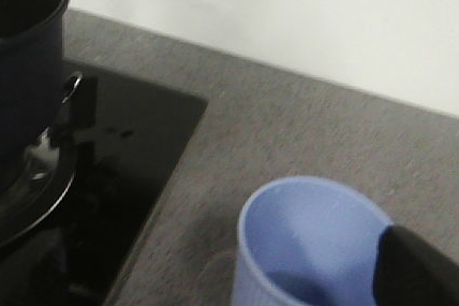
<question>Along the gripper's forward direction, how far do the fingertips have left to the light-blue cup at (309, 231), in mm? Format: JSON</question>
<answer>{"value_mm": 157}</answer>
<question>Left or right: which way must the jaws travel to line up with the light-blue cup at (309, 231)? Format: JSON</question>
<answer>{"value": "right"}</answer>
